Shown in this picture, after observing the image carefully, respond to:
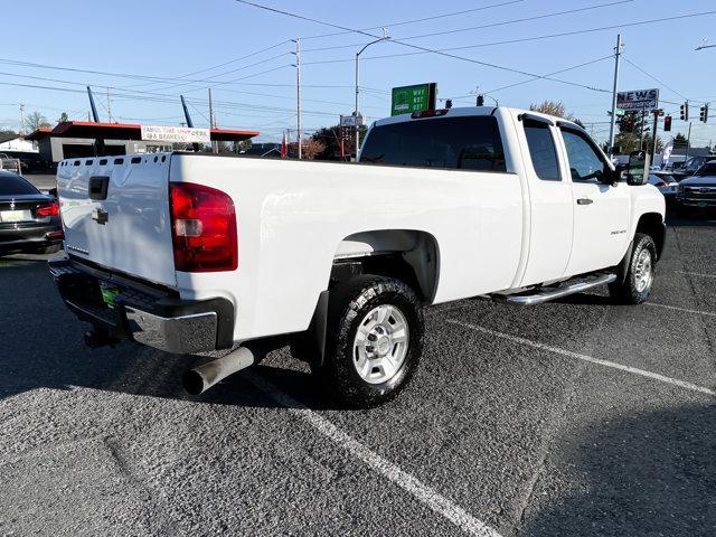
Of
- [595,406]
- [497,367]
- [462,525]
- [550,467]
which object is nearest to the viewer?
[462,525]

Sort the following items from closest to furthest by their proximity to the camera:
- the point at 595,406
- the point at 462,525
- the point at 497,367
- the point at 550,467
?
the point at 462,525 < the point at 550,467 < the point at 595,406 < the point at 497,367

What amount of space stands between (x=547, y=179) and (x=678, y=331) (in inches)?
86.0

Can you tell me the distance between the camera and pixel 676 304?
6637mm

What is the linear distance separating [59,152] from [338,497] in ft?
14.6

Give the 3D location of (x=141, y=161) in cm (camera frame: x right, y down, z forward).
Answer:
(-114, -56, 296)

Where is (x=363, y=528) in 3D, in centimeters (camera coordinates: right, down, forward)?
(2, 114, 245)

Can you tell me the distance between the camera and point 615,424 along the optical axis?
11.3ft

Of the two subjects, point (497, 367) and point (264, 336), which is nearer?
point (264, 336)

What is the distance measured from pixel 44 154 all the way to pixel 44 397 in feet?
11.5

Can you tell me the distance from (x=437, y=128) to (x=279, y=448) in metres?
3.19

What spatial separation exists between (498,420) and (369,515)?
1266mm

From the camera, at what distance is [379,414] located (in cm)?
355

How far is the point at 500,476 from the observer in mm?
2871

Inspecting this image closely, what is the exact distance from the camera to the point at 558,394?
3.89 metres

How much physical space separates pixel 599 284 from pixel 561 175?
1.29 meters

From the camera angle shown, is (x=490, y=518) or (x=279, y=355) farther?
(x=279, y=355)

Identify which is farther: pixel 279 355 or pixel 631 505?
pixel 279 355

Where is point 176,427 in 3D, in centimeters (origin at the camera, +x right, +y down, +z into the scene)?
(-109, 96, 337)

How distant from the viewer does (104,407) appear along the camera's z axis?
362 cm

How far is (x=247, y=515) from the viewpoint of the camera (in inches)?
100

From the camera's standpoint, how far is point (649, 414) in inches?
142

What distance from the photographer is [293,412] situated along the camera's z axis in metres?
3.57
